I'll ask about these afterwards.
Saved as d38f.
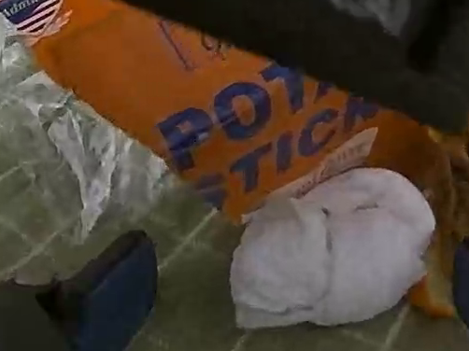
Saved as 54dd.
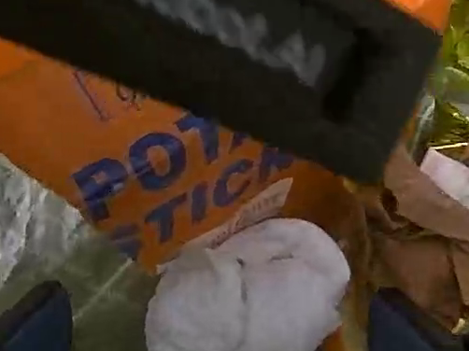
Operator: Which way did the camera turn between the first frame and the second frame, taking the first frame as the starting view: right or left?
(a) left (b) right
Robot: (b) right
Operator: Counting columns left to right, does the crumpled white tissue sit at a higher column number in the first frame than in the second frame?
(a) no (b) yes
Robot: (b) yes
